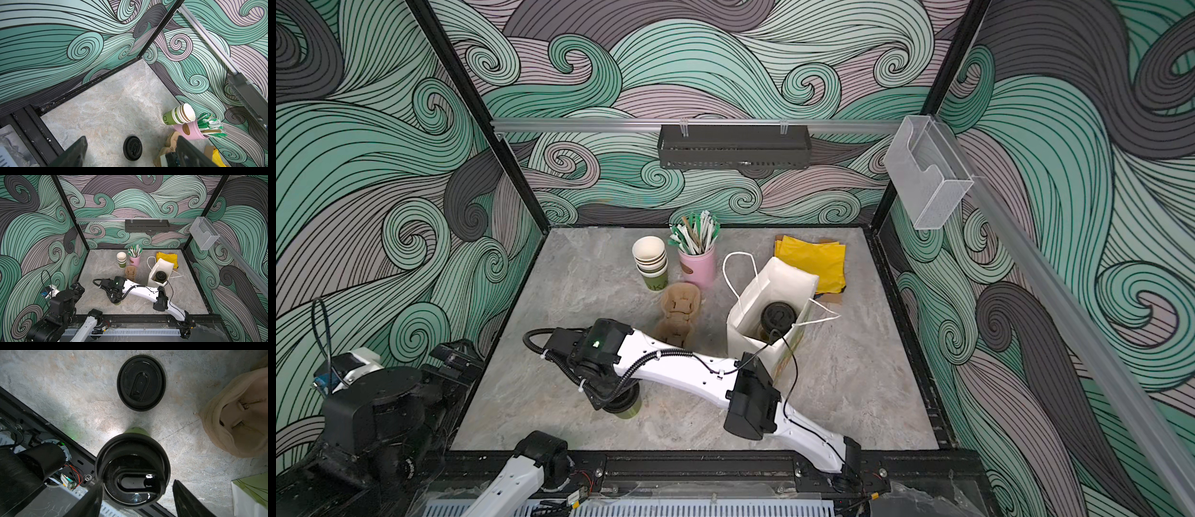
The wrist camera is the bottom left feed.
Pick the nearer of the point at [53, 455] and the point at [82, 450].
The point at [53, 455]
Is the point at [41, 422] farther from the camera than the spare lid at [141, 382]?
Yes
Where along the depth axis is the point at [124, 381], counting from the camera?
About 6.3 in
Tell me how far into the scene the point at [183, 459] sits, measured from the camera.
About 8.8 in
What's the depth to the point at [103, 371]?
About 7.2 in
How far does the camera sit from the point at [74, 367]?
About 7.2 in
I'd like to know the distance between the spare lid at [141, 382] and the point at [124, 381].
About 1.1 in
